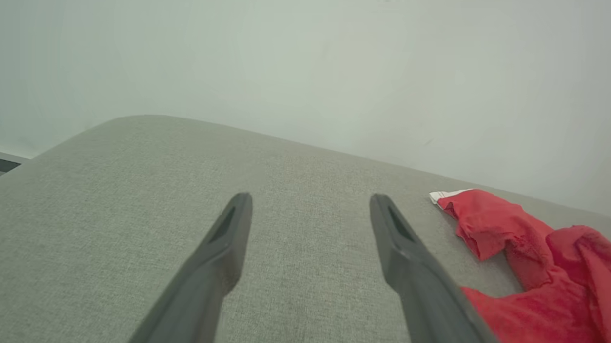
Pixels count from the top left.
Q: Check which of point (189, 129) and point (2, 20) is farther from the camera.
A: Point (2, 20).
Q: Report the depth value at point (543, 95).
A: 59.6 cm.
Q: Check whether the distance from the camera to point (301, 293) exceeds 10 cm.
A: Yes.
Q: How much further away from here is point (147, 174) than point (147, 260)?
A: 9.3 cm.
